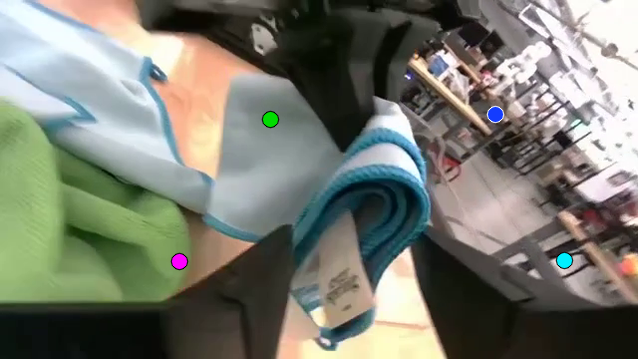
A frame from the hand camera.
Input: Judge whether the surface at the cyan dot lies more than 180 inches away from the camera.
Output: Nope
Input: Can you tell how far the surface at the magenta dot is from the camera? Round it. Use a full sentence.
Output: The picture puts the surface at the magenta dot at a depth of 7 inches.
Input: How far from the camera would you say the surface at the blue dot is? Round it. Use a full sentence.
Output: The camera depth at the surface at the blue dot is 140 inches.
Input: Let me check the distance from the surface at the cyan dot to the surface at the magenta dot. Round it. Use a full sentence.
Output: The surface at the cyan dot and the surface at the magenta dot are 128 inches apart.
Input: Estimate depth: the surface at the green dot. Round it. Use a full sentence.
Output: Looking through the camera, the surface at the green dot is about 7 inches away.
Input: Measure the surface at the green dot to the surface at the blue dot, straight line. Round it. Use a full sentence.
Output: The real-world distance between the surface at the green dot and the surface at the blue dot is approximately 157 inches.
